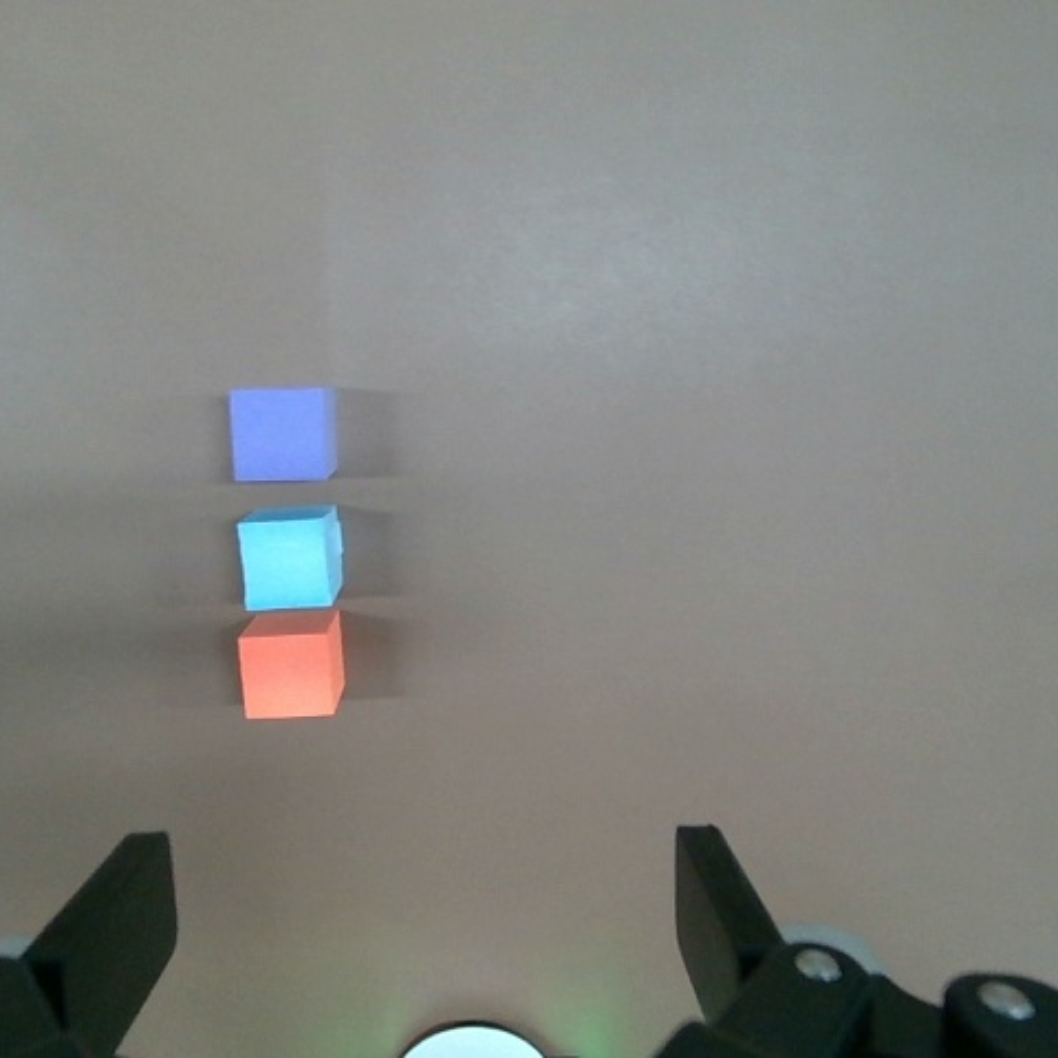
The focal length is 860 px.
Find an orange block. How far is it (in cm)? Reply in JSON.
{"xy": [287, 649], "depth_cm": 58.9}
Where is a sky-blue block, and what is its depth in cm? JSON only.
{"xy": [292, 545], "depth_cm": 58.4}
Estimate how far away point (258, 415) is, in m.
0.556
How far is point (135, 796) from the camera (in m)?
0.675
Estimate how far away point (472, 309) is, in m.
0.602
